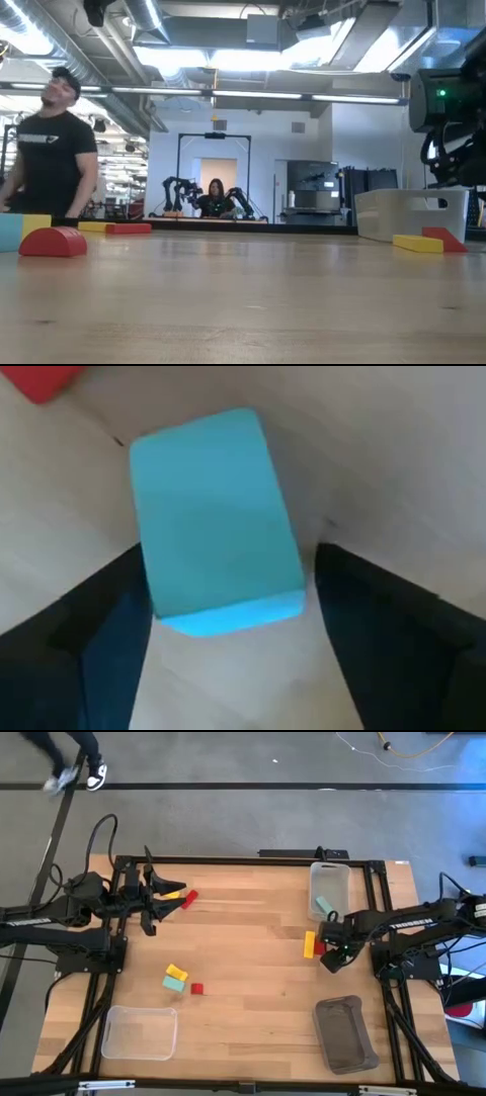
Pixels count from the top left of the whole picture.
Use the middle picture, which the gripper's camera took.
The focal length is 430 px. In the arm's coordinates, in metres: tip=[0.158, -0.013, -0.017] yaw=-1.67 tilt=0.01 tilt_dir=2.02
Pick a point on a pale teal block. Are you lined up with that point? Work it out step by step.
Pale teal block: at (213, 525)
Spot straight below the gripper: (243, 562)
Error right in the image ≈ -0.008 m
Error up in the image ≈ 0.018 m
Image right, in the arm's axes = (cos(yaw), sin(yaw)) = (cos(-1.67), sin(-1.67)) = (-0.099, -0.995)
Image up, in the arm's axes = (-sin(yaw), cos(yaw)) = (0.995, -0.099)
Move = error right × image right + error up × image up = -0.008 × (-0.099, -0.995) + 0.018 × (0.995, -0.099) = (0.019, 0.006) m
Goal = tip + move = (0.158, -0.013) + (0.019, 0.006) = (0.177, -0.007) m
Length of the move = √(0.019² + 0.006²) = 0.01992 m
Lined up (within 0.02 m)? 0.01992 < 0.02, so yes
